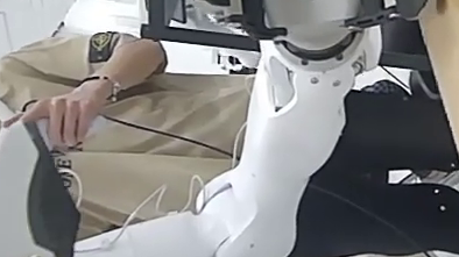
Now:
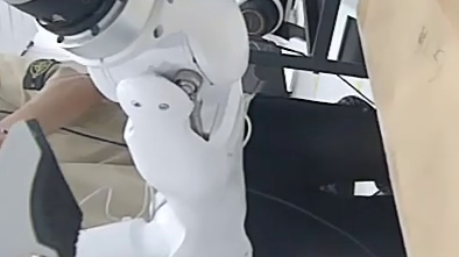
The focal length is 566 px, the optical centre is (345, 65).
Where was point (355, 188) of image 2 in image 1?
[390, 177]
